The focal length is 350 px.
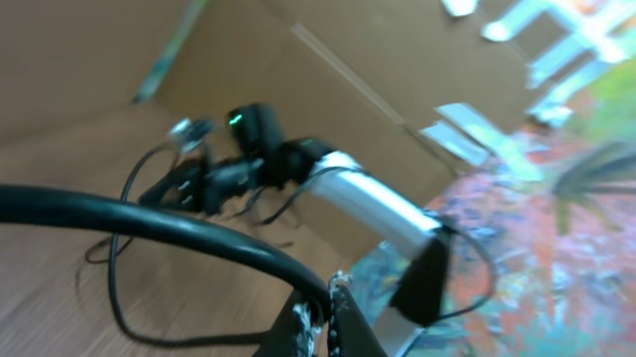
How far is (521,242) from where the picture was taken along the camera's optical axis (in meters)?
0.997

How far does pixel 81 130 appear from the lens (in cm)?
80.1

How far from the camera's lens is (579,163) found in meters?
0.872

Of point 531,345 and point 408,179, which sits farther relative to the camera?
point 531,345

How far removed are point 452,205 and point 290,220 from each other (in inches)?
18.91

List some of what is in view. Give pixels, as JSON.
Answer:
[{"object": "cable", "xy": [143, 224]}]

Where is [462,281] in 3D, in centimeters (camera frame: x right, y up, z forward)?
(45.7, -32.5, 109.4)

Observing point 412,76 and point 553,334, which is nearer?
point 412,76

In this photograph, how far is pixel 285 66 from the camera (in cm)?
92.6

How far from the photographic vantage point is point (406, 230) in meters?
0.444

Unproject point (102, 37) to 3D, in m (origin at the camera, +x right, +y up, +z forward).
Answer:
(-0.423, 0.279, 0.691)

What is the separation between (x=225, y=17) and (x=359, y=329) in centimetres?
98.2

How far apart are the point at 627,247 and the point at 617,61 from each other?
1.706ft

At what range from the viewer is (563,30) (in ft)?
2.493

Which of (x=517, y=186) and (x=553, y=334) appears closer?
(x=517, y=186)

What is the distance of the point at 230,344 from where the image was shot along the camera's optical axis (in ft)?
2.209

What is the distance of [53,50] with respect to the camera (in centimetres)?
61.0

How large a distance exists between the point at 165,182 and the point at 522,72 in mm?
812
